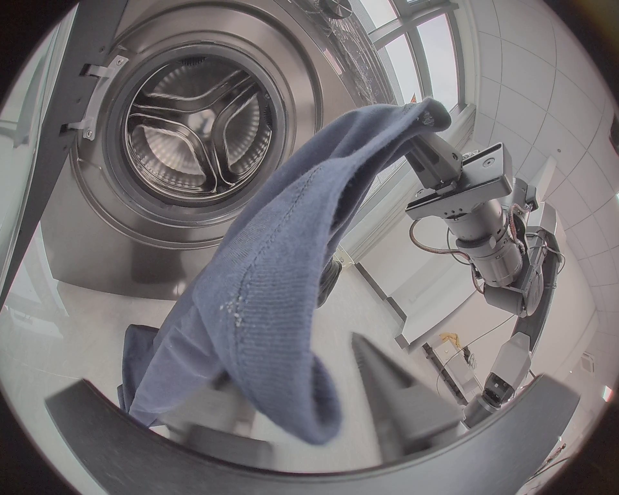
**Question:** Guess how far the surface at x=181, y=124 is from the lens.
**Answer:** approximately 341 mm

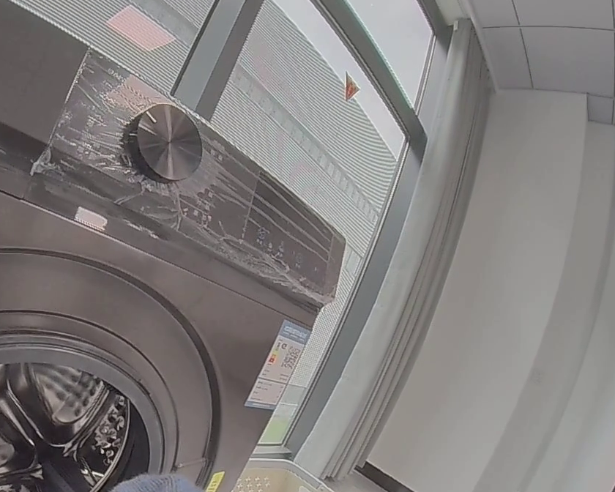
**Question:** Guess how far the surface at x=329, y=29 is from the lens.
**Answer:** approximately 1646 mm

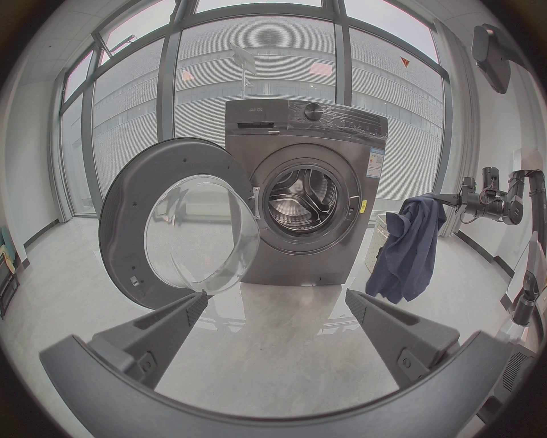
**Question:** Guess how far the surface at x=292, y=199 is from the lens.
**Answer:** approximately 837 mm

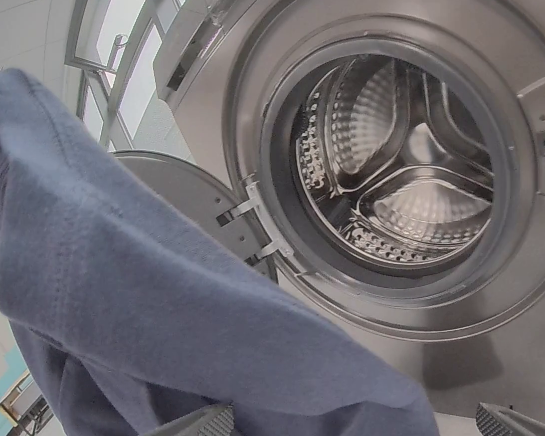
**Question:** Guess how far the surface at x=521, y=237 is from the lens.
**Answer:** approximately 169 mm

